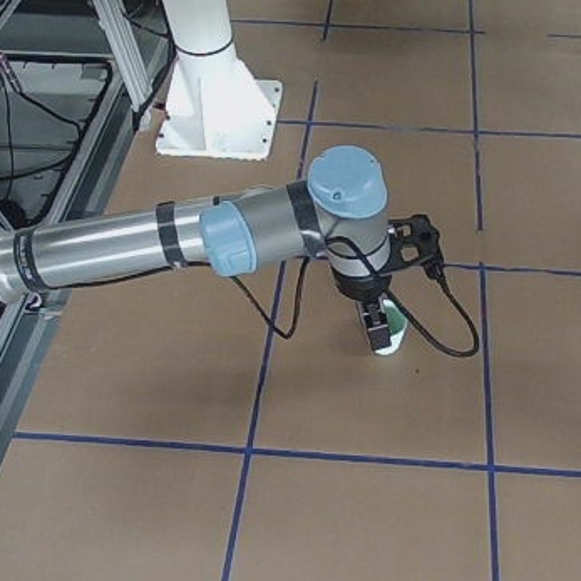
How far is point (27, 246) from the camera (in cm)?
71.1
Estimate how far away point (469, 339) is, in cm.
114.5
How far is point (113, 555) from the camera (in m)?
0.93
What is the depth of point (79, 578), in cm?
91.3
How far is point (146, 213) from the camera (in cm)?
73.5
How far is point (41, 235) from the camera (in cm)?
71.8
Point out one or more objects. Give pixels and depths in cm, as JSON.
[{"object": "white mounting column", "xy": [211, 104], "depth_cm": 135.9}]
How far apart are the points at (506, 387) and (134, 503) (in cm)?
64.2
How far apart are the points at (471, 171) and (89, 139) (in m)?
1.76
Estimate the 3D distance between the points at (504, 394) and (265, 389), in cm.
42.0
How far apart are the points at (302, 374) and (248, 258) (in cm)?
51.3
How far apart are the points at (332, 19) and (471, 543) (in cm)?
139.7
